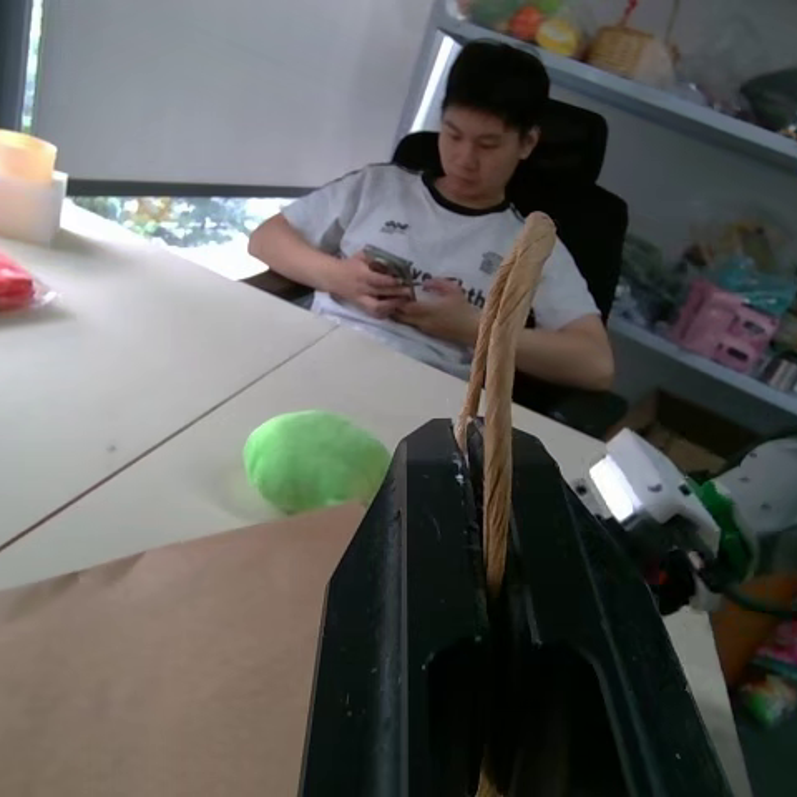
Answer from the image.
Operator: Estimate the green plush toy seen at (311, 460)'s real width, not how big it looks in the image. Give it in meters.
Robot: It measures about 0.088 meters.
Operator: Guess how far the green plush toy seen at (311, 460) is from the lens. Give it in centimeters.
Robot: 39.0 centimeters or so.
